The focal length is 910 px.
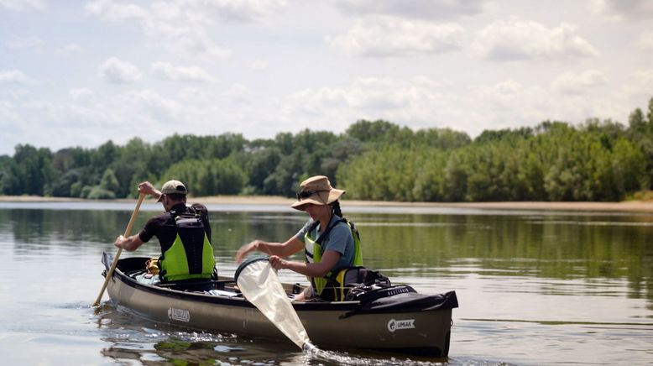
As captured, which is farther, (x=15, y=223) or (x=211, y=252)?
(x=15, y=223)

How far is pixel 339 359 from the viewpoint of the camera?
36.6ft

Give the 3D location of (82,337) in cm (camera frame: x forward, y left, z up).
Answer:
(1331, 357, -226)

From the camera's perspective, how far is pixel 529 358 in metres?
11.5

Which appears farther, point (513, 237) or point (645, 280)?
point (513, 237)

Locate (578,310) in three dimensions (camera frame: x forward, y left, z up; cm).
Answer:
(1577, -438, -221)

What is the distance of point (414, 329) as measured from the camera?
1101 centimetres

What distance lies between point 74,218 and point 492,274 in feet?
142

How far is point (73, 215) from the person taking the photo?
67812 millimetres

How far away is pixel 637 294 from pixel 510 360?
772 centimetres

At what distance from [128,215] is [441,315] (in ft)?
190

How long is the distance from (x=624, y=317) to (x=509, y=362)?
176 inches

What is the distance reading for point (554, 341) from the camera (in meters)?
12.7

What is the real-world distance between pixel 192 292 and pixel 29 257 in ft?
46.6

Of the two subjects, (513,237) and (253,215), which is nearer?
(513,237)

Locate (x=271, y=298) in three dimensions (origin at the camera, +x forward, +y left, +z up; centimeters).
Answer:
(1185, 72, -151)

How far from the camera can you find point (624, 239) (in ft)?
114

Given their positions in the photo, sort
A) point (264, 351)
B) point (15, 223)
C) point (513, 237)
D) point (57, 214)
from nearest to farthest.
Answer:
point (264, 351), point (513, 237), point (15, 223), point (57, 214)

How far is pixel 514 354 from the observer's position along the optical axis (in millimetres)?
11711

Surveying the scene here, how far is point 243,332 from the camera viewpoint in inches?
496

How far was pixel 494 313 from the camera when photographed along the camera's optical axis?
15.3m

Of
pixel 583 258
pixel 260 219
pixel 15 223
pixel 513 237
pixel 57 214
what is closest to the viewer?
pixel 583 258

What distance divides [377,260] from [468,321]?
10.9 meters
